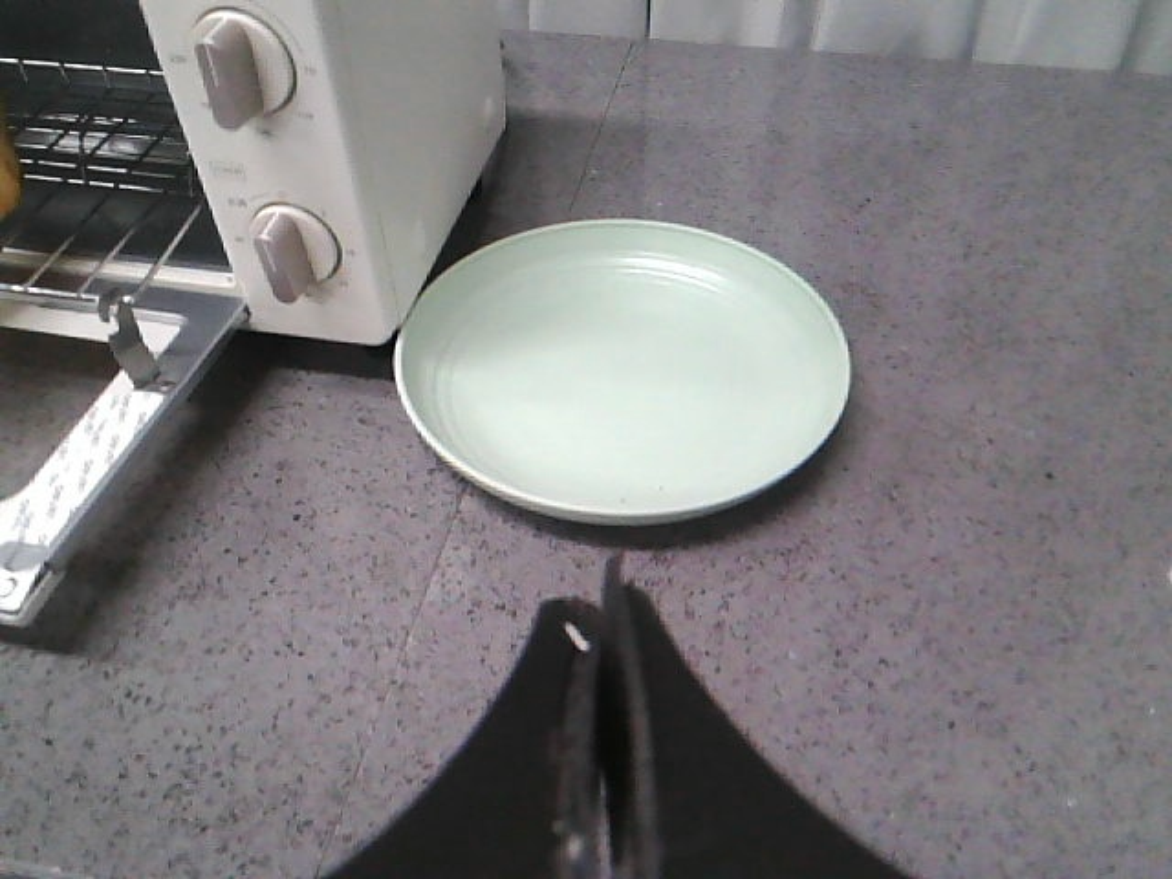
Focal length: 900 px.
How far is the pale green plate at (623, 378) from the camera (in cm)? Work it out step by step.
Physical size ~ 19.1 cm
Opposite edges: (394, 372), (850, 372)
Apparent size = 850 - 394 = 456 px
Distance from the camera = focal length * physical size / apparent size = 900 * 19.1 / 456 = 37.7 cm
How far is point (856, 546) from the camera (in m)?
0.35
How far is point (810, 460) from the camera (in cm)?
38.0
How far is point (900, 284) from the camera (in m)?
0.47
